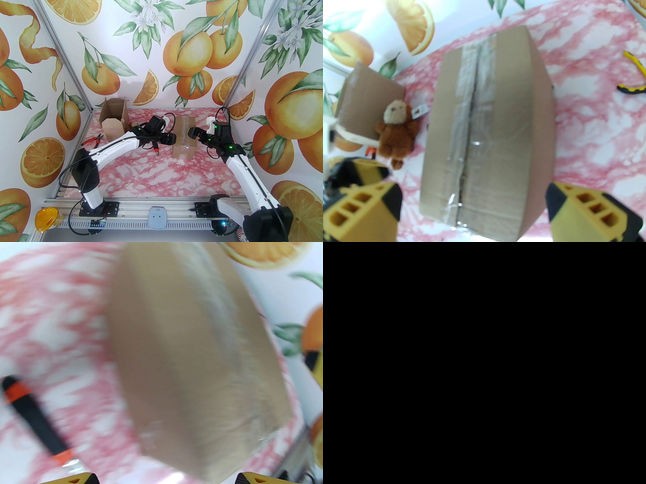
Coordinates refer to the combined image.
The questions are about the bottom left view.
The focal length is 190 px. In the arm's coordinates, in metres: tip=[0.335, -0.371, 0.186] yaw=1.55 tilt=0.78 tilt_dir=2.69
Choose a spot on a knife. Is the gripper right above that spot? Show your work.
Knife: at (33, 413)
Spot straight below the gripper: (107, 448)
Offset right in the image ~ -0.104 m
Offset up in the image ~ 0.039 m
Image right, in the arm's axes = (cos(yaw), sin(yaw)) = (cos(1.55), sin(1.55)) = (0.021, 1.000)
Image up, in the arm's axes = (-sin(yaw), cos(yaw)) = (-1.000, 0.021)
Move = offset right * image right + offset up * image up = -0.104 * (0.021, 1.000) + 0.039 * (-1.000, 0.021) = (-0.041, -0.103) m
Goal = tip + move = (0.335, -0.371) + (-0.041, -0.103) = (0.294, -0.474) m
Length of the move = sqrt((-0.041)**2 + (-0.103)**2) = 0.111 m
Lined up (within 0.02 m)? 0.111 >= 0.02, so no
